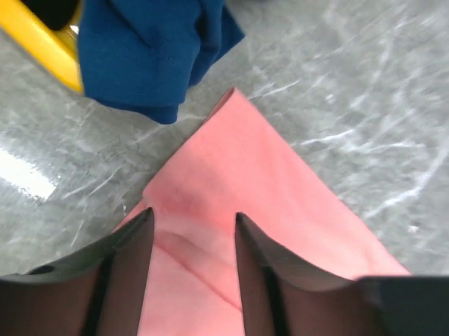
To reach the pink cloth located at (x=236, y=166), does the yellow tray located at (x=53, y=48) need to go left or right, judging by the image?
right
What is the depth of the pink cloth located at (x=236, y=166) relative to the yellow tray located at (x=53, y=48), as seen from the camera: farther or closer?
farther
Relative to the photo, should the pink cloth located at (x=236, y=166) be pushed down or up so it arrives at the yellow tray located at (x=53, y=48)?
up
